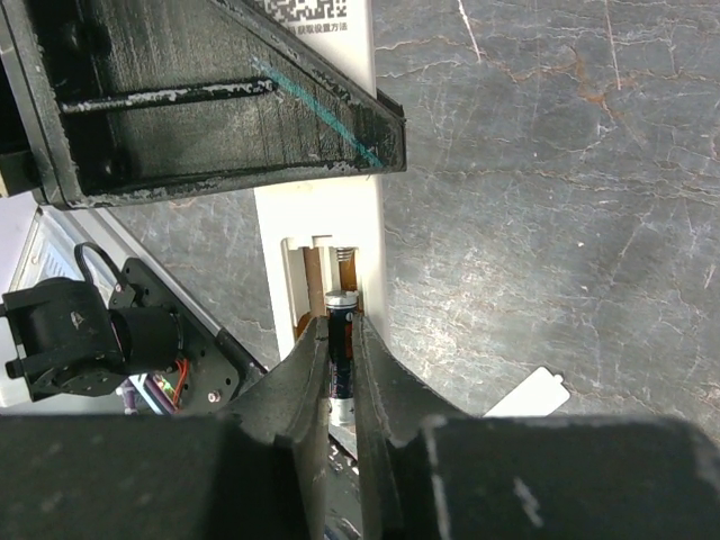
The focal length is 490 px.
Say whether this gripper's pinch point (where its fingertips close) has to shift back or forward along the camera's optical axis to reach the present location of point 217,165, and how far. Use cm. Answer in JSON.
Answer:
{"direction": "back", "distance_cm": 2.4}

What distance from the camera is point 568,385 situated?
11.68 inches

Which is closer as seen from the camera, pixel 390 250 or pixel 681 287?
pixel 681 287

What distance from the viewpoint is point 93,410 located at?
54.7 cm

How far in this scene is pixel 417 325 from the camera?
348 millimetres

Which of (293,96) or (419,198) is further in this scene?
(419,198)

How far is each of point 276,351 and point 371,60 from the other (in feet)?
1.071

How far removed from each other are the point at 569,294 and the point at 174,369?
0.353 meters

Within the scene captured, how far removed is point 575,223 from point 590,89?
0.081m

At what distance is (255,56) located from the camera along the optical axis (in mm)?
115

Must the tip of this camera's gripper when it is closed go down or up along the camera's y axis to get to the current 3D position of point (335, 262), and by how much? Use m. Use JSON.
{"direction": "up", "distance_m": 0.020}

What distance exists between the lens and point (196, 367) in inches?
17.69

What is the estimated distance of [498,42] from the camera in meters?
0.323

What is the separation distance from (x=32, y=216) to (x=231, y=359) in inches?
15.83

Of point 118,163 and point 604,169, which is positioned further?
point 604,169

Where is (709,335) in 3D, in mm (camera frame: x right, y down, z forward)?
(186, 35, 262)

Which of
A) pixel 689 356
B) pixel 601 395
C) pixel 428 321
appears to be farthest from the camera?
pixel 428 321

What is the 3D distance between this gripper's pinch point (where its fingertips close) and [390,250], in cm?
21.5

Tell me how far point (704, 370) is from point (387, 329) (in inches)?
8.29

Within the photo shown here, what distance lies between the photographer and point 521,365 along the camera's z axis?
31.1 centimetres

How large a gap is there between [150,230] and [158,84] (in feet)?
1.386

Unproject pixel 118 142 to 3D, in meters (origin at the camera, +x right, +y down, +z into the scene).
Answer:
(-0.062, -0.033, 0.122)

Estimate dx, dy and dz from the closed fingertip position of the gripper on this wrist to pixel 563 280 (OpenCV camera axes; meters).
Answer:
(0.129, -0.011, 0.150)

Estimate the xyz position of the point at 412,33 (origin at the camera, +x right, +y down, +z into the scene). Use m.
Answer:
(0.038, -0.173, 0.355)

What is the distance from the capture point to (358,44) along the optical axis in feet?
0.389

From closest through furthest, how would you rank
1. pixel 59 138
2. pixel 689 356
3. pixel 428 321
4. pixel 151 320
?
1. pixel 59 138
2. pixel 689 356
3. pixel 428 321
4. pixel 151 320

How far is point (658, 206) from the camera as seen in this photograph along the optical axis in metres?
0.276
